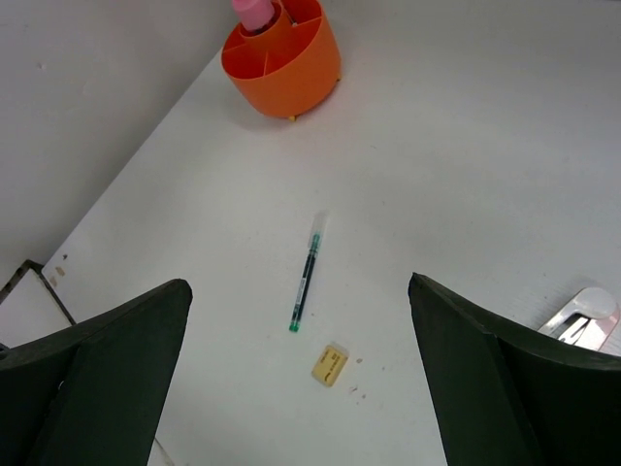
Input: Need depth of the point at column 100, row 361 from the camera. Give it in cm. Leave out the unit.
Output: 8.8
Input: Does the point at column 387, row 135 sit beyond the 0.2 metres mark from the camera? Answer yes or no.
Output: Yes.
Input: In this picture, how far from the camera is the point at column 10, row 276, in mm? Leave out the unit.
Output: 650
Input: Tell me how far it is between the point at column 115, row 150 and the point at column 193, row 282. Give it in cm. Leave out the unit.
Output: 34.4
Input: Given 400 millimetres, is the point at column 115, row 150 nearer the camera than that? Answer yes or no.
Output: No.
